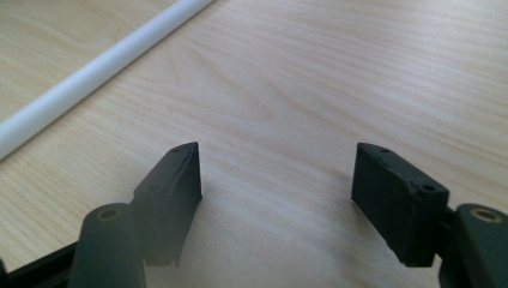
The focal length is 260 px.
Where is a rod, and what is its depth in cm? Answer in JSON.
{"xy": [102, 67], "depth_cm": 14.3}
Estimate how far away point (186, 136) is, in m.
0.13
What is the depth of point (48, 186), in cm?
11.3
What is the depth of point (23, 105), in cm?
13.5
